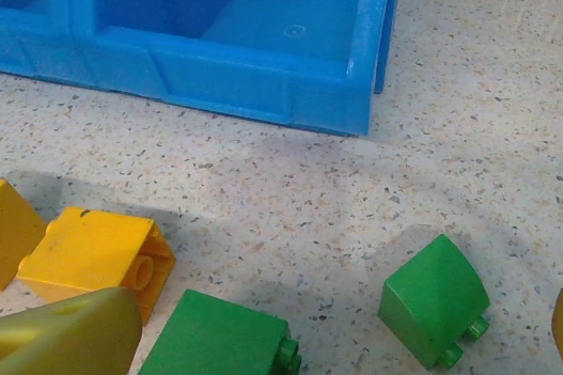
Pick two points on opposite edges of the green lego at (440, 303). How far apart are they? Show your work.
True size: about 3.9 cm
Opposite edges: (400, 340), (476, 272)
Apparent size = sqrt((476 - 400)^2 + (340 - 272)^2) = 102 px
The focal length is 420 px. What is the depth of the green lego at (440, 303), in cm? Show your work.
Distance from the camera = focal length * true size / apparent size = 420 * 3.9 / 102 = 16.1 cm
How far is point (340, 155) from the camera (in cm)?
23.0
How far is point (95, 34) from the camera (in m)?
0.204
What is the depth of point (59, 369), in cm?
6.9
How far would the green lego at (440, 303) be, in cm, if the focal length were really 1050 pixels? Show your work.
Distance from the camera = focal length * true size / apparent size = 1050 * 3.9 / 102 = 40.1 cm
